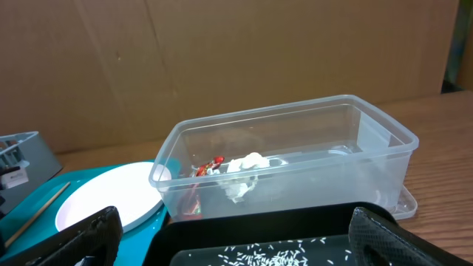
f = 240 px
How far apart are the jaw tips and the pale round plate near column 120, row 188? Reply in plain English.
Approximately 0.421 m.

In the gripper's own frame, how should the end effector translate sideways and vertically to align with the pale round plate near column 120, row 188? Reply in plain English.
Go 0.216 m left and 0.213 m down.

